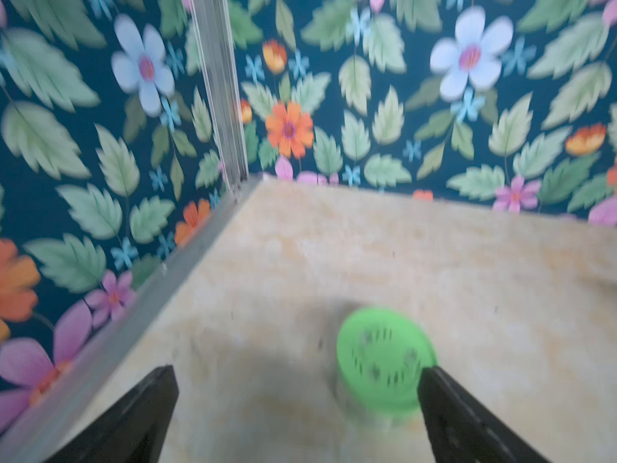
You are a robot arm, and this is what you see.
What's the horizontal offset of the green lid from the tool tip in this view? Measure in centimeters. A rough figure will do. right 6
Along the approach direction, how far must the gripper still advance to reach the green lid? Measure in centimeters. A rough figure will do. Just the number. 7
